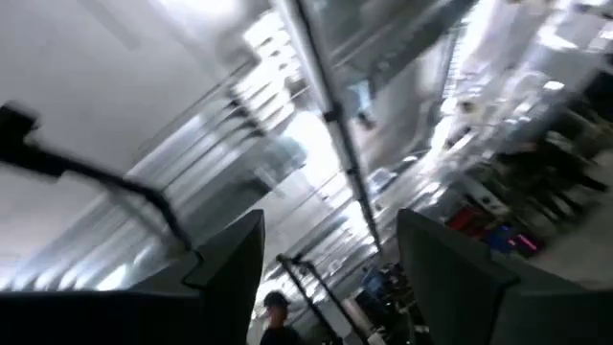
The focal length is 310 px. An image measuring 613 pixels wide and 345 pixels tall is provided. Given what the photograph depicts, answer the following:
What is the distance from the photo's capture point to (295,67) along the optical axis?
6.388 feet

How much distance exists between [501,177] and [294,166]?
4.097 meters

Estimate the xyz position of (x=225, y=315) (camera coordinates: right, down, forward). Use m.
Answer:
(-0.017, 0.032, 0.068)

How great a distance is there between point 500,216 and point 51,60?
5977 mm

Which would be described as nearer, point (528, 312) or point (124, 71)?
point (528, 312)

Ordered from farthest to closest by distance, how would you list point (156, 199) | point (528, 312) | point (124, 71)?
point (124, 71)
point (156, 199)
point (528, 312)

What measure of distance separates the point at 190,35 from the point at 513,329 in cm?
167.1

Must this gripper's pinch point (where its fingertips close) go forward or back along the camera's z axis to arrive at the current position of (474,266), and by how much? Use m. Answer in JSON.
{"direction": "back", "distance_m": 0.043}

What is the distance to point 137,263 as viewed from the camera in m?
2.396

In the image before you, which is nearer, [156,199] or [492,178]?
[156,199]

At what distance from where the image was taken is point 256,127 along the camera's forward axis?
2.159m

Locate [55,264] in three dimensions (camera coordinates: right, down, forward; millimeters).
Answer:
(-1594, 594, 1969)

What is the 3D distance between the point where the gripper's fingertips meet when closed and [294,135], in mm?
2366

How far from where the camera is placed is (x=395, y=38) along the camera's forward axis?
7.786 feet

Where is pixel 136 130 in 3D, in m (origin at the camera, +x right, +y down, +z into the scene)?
(-0.905, -0.216, 1.668)

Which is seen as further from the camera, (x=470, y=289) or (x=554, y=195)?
(x=554, y=195)

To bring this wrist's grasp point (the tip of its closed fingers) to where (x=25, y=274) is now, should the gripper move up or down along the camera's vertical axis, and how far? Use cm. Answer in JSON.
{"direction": "down", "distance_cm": 62.0}

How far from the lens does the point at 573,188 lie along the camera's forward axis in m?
4.546

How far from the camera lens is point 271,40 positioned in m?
1.728

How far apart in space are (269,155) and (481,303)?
242.6 cm

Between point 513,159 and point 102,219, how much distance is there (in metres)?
5.550

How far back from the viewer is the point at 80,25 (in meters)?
1.214

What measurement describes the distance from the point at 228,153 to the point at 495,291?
87.26 inches

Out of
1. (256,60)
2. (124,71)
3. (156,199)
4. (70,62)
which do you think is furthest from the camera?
(256,60)

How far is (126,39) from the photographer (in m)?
1.336

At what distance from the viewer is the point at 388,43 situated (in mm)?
2364

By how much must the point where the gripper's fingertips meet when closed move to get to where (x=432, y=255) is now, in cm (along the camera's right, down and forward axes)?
(2.4, 0.4, -2.6)
